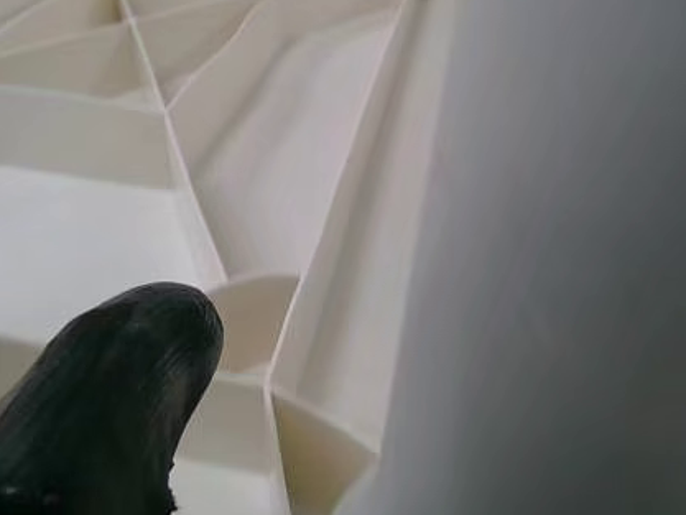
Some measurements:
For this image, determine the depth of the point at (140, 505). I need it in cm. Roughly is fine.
7 cm
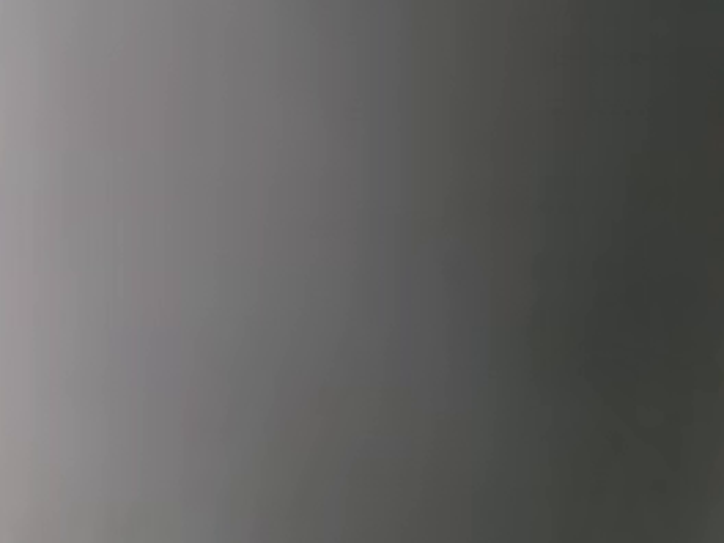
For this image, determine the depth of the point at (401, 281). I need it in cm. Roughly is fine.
5 cm
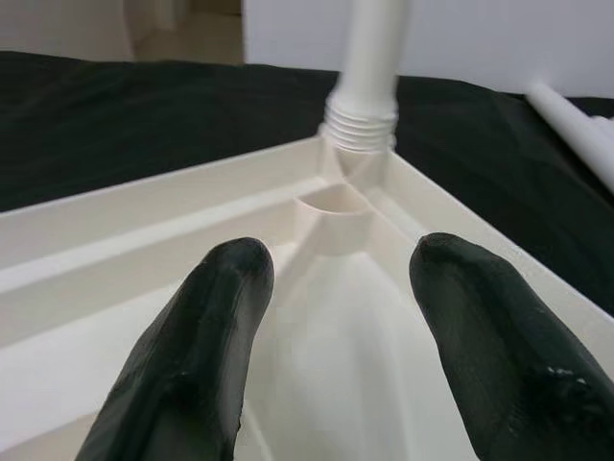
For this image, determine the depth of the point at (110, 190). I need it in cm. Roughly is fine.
21 cm
